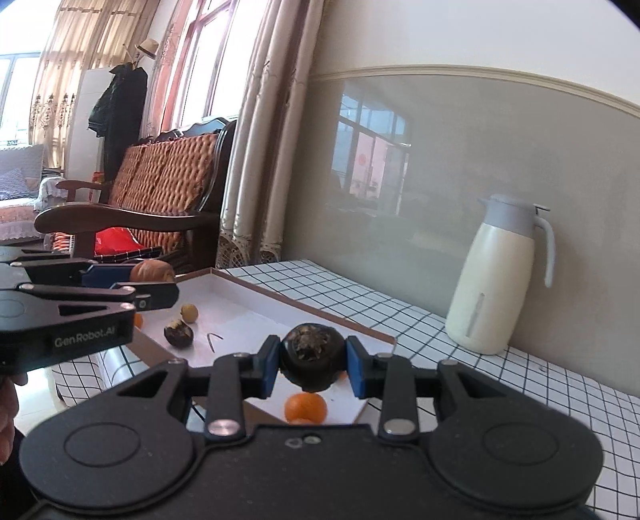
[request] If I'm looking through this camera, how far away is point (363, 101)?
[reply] Its depth is about 69.3 cm.
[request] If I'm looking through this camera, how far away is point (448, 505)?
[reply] Its depth is about 3.4 cm.
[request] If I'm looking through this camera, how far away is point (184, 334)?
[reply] Its depth is about 34.3 cm.
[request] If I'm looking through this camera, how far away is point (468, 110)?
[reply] Its depth is about 52.0 cm.
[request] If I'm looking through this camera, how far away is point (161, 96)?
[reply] Its depth is about 161.5 cm.
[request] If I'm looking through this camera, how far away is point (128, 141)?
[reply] Its depth is about 181.0 cm.
